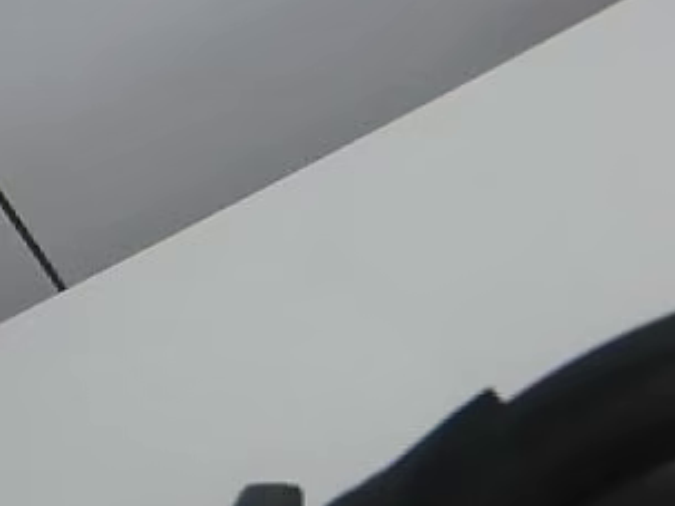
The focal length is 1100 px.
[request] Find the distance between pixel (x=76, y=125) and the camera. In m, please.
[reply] 0.487 metres
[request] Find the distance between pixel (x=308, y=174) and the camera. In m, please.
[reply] 0.441 metres
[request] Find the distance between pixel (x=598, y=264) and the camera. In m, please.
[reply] 0.349 metres
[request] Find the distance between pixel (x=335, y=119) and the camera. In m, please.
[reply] 0.538 metres
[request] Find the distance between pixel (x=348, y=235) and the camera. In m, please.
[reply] 0.405 metres
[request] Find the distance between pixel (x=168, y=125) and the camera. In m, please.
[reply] 0.504 metres
